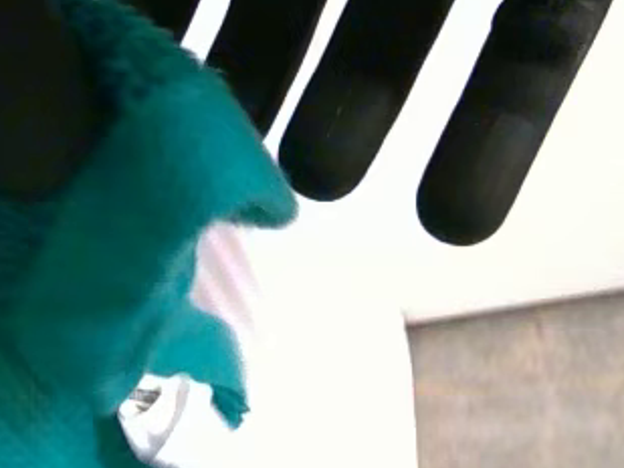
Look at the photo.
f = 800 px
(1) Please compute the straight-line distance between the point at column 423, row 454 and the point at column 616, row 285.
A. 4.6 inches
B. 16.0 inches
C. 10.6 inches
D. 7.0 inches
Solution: C. 10.6 inches
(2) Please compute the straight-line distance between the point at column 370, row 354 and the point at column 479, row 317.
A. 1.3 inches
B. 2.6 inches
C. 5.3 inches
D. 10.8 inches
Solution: D. 10.8 inches
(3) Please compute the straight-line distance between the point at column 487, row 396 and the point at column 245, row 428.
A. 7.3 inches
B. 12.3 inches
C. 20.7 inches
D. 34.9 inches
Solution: C. 20.7 inches
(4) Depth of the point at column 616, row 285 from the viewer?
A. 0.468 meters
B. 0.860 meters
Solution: B. 0.860 meters
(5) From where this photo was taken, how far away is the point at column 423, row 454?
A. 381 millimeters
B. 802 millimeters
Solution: B. 802 millimeters
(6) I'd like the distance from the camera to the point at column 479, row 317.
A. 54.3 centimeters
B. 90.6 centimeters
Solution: B. 90.6 centimeters
